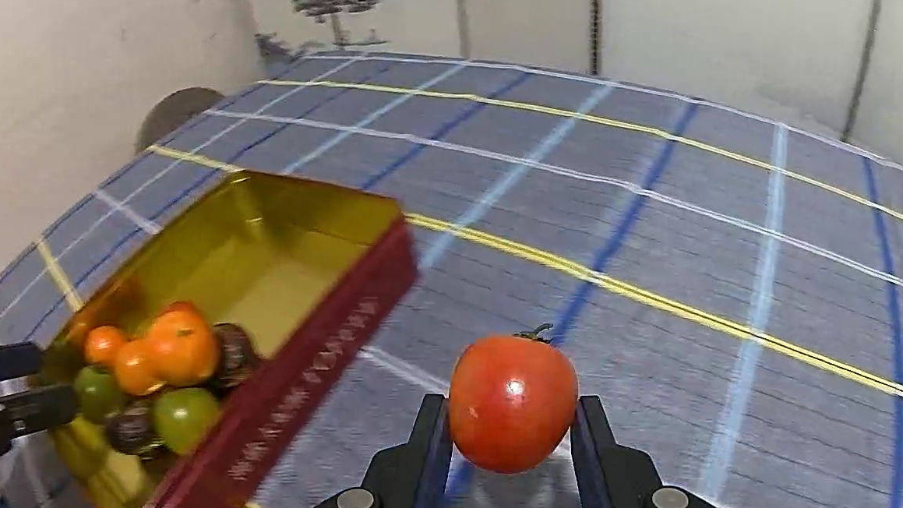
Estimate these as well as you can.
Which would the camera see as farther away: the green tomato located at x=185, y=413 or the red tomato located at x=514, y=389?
the green tomato
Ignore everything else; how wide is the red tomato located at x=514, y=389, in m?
approximately 0.031 meters
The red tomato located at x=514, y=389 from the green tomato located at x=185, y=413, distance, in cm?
approximately 18.9 centimeters
